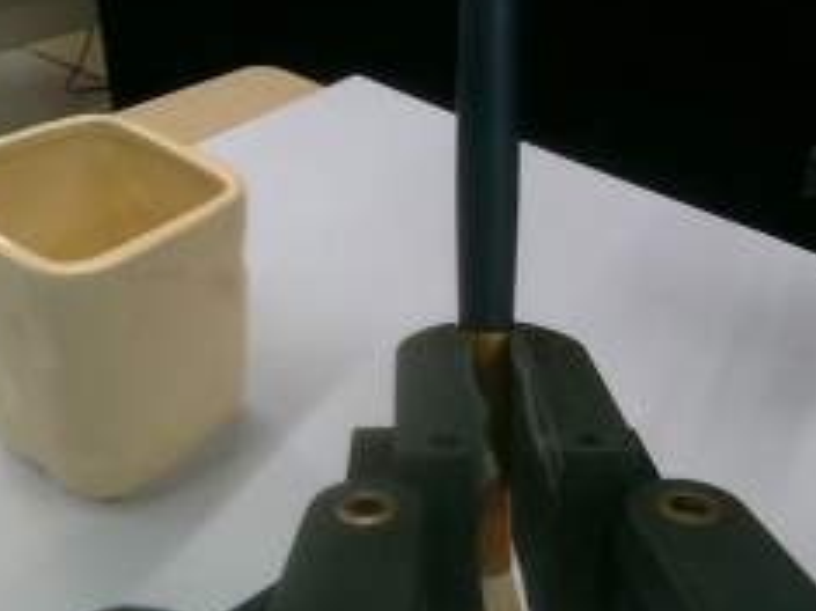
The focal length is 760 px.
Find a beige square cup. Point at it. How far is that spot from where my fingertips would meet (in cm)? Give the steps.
Where the fingertips would meet: at (478, 391), depth: about 11.4 cm
Beige square cup: at (78, 213), depth: about 29.3 cm
Ahead = object depth - fingertip depth = 29.3 - 11.4 = 17.9 cm
Right of the fingertips: about -14.1 cm
Down from the fingertips: about -5.7 cm
Total distance = sqrt(ahead^2 + right^2 + down^2) = sqrt(17.9^2 + (-14.1)^2 + (-5.7)^2) = 23.5 cm
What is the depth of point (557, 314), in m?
0.42
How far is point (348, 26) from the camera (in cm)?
125.7
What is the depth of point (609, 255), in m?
0.47
